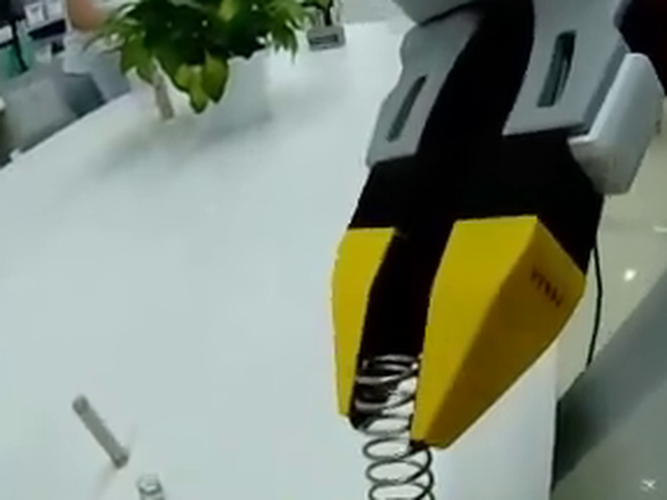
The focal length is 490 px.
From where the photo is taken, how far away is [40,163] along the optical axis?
94.6 centimetres

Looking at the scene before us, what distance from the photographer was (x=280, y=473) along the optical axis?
26.9cm

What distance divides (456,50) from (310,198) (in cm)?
42.7

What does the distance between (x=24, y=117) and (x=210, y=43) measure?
2212 mm

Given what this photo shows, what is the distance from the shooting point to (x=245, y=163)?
68.1cm

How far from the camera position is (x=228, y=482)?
0.267 metres

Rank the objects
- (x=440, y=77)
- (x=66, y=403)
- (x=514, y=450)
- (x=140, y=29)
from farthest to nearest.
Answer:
(x=140, y=29), (x=66, y=403), (x=514, y=450), (x=440, y=77)

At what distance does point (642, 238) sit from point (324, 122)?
60.30 inches

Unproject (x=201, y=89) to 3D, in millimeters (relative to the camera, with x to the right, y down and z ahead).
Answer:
(-214, -252, 730)

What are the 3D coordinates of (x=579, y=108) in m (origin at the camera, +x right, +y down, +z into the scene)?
(0.049, -0.030, 0.089)

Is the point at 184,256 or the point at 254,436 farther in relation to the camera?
the point at 184,256

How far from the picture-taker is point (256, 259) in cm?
46.7

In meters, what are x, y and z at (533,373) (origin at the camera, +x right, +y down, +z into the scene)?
(0.131, 0.082, 0.299)

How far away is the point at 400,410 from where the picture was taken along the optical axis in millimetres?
98

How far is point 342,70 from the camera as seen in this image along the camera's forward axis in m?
1.092

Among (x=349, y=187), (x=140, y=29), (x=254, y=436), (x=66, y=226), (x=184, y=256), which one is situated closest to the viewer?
(x=254, y=436)

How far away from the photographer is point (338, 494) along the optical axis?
25.2 centimetres

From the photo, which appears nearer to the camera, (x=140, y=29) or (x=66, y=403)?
(x=66, y=403)

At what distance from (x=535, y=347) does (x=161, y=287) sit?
0.419m

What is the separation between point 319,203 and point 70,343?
29.9 cm

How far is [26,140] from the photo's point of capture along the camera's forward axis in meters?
2.273

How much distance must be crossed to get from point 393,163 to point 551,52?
0.051 m

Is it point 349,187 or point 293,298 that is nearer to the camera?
point 293,298
